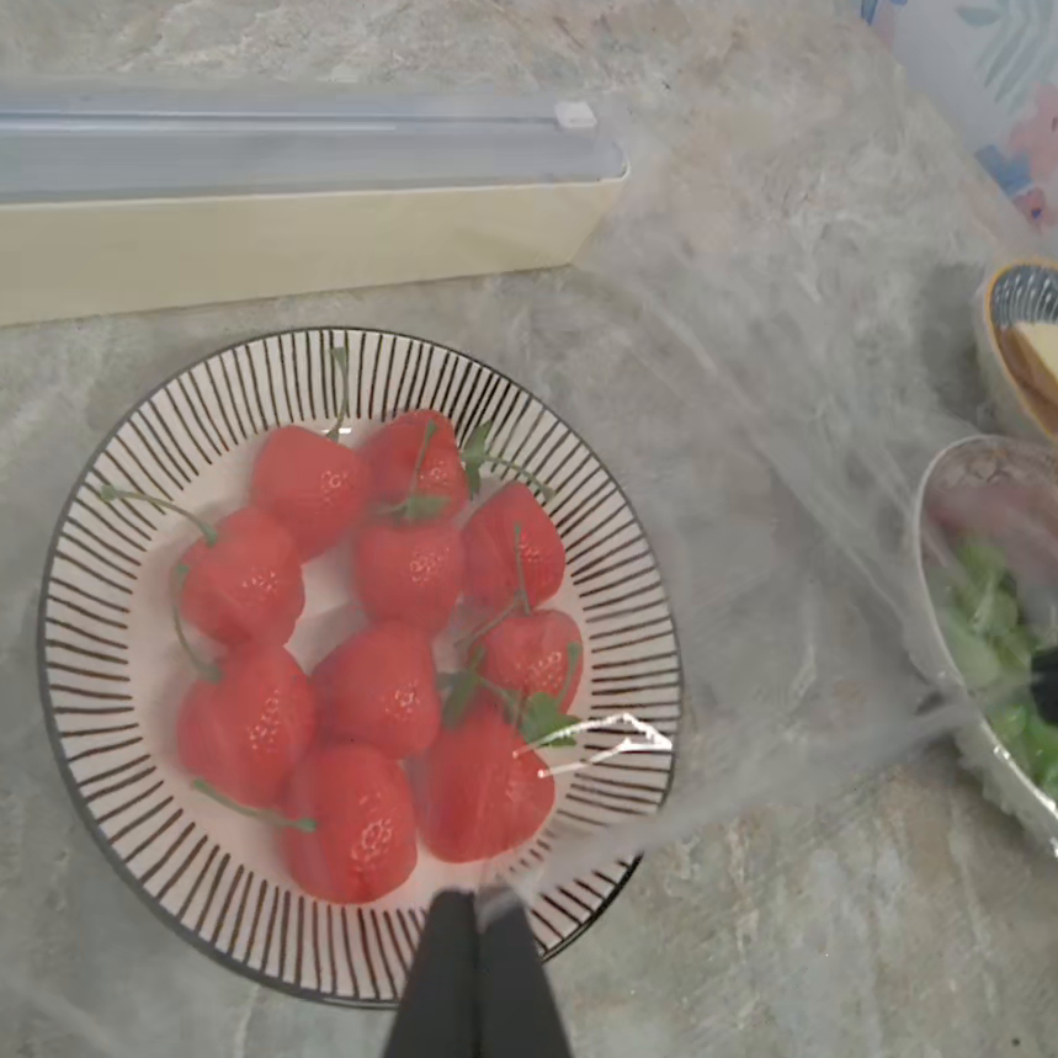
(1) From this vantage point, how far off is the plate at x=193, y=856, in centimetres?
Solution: 20.7 centimetres
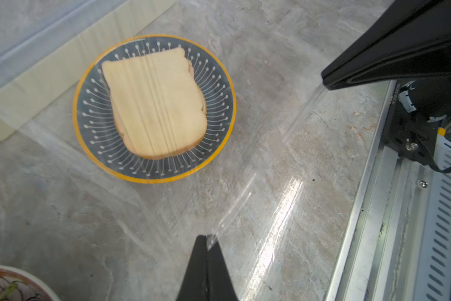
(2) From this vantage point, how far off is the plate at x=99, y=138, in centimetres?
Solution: 23.3 centimetres
